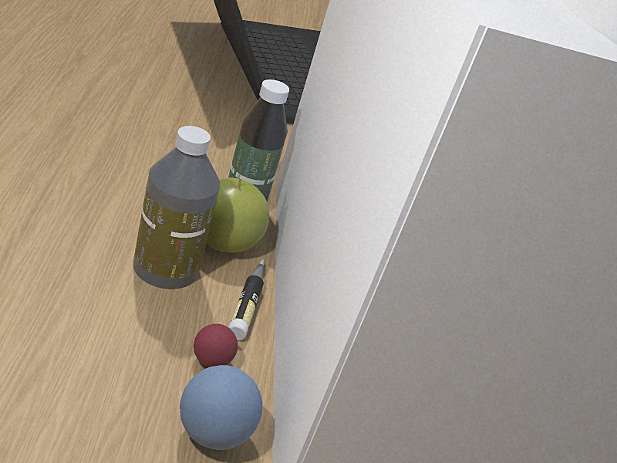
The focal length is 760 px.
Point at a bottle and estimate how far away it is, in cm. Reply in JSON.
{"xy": [177, 213], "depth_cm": 70.9}
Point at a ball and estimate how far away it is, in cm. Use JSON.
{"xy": [220, 407], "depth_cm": 58.7}
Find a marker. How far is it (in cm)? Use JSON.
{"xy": [247, 303], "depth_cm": 75.1}
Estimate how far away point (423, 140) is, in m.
0.406
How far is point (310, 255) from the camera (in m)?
0.651
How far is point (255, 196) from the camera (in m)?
0.806
